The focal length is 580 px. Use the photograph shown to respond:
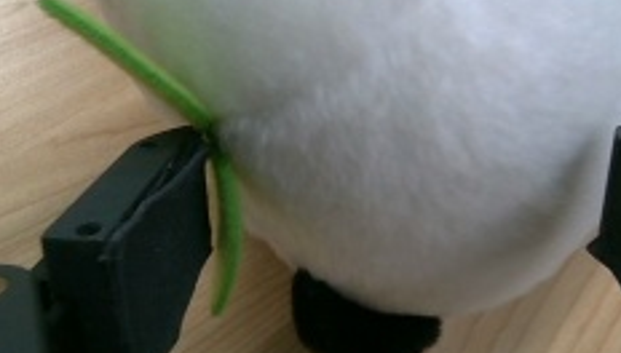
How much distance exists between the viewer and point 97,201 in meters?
0.076

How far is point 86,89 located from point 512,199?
137mm

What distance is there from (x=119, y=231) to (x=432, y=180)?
2.04 inches

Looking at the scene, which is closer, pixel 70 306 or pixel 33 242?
pixel 70 306

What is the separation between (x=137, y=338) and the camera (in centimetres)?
7.5

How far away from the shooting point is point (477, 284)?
4.45 inches

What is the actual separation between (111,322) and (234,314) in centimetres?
8.2

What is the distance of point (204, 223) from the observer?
94 mm

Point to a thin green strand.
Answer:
(148, 73)

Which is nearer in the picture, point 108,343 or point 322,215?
point 108,343

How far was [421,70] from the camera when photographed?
0.300 ft

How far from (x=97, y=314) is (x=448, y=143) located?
0.058m

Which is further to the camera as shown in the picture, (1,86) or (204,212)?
(1,86)

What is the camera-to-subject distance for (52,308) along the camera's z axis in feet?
0.232

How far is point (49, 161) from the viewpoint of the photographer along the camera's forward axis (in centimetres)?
16.7

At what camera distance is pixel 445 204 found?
0.331ft

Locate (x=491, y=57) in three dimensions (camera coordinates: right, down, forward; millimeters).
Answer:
(29, -19, 92)

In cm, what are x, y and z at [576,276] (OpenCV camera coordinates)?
(8.3, 3.1, 17.6)
